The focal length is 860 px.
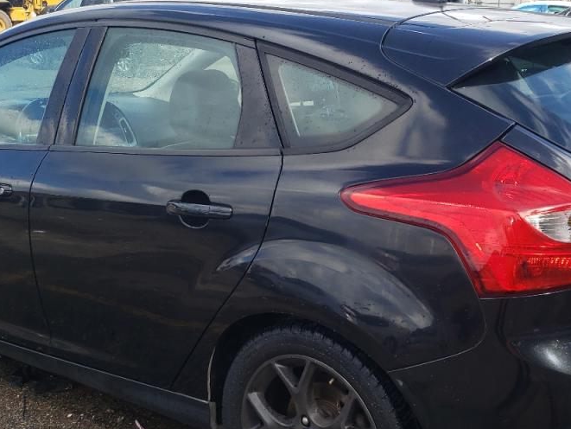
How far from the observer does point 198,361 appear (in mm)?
2749

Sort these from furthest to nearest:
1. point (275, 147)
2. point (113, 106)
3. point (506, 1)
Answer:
1. point (506, 1)
2. point (113, 106)
3. point (275, 147)

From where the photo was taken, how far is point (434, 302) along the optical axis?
7.22ft

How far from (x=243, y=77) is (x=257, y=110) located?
14 cm

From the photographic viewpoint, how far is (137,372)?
2968 mm

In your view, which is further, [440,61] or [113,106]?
[113,106]

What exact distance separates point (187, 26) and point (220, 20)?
0.14 metres

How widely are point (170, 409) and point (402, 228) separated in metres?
1.16

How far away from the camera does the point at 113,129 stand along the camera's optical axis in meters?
3.01

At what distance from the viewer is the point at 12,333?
339cm

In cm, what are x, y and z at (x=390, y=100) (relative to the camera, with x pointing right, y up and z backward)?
(29, 32, -241)

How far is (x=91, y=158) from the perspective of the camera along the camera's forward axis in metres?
2.98

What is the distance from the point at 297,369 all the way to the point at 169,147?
850 mm

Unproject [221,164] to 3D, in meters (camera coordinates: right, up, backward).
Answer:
(-0.20, 0.15, -2.64)

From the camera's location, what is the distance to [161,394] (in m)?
2.93

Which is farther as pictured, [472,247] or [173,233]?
[173,233]

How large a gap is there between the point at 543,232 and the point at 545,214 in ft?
0.15

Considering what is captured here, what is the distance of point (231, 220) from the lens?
256cm

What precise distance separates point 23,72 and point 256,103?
1.24 metres

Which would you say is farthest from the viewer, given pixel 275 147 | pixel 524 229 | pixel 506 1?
pixel 506 1

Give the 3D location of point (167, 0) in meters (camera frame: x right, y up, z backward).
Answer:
(-0.44, 0.79, -3.22)

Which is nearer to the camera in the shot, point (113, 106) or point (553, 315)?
point (553, 315)

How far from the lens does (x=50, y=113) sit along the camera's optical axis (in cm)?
318
